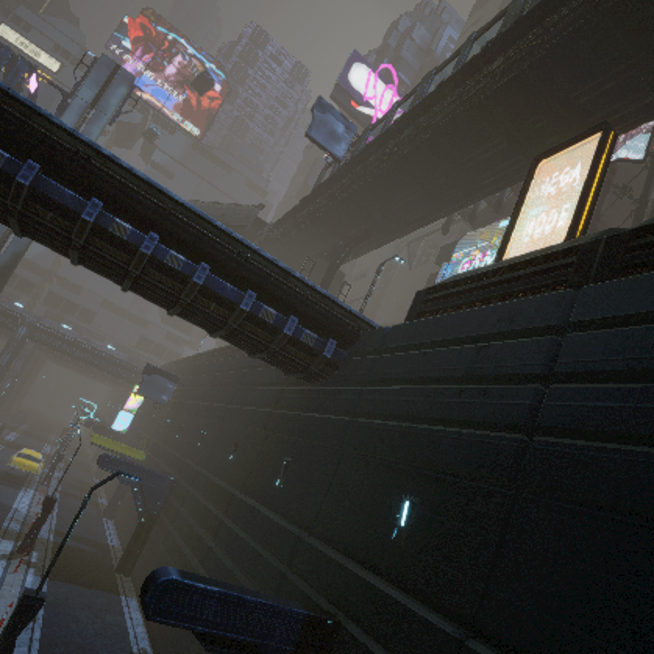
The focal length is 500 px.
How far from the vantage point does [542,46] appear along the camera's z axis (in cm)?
1730

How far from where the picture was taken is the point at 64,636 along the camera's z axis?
15.6 metres

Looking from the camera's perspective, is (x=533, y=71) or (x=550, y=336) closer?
(x=550, y=336)

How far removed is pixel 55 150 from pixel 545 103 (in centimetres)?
1626

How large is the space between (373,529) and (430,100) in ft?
62.6

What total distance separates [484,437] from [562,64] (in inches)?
595

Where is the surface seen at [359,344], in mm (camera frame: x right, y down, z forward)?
(1034, 565, 14836)

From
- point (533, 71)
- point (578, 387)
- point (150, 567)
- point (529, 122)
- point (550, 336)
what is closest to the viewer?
point (578, 387)

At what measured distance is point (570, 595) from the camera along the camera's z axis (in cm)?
578

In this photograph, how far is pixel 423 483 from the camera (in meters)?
9.43

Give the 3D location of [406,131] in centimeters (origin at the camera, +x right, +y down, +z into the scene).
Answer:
(388, -896, 2441)

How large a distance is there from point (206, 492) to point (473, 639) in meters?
15.4

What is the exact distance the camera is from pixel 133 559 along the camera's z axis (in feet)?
77.9

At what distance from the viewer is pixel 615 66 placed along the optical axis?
16629mm

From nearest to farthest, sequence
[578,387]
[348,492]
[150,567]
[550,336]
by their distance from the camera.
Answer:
[578,387] → [550,336] → [348,492] → [150,567]

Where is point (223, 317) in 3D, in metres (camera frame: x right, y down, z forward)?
(-2.72, -0.17, 14.16)

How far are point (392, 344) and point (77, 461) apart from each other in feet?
183

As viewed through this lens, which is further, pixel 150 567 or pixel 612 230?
pixel 150 567

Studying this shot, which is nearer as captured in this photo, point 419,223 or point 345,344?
point 345,344

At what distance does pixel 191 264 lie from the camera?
13.5 m

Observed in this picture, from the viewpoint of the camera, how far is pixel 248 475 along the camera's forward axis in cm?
1774

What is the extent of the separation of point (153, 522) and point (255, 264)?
16514 millimetres

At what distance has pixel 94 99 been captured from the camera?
35.7 m
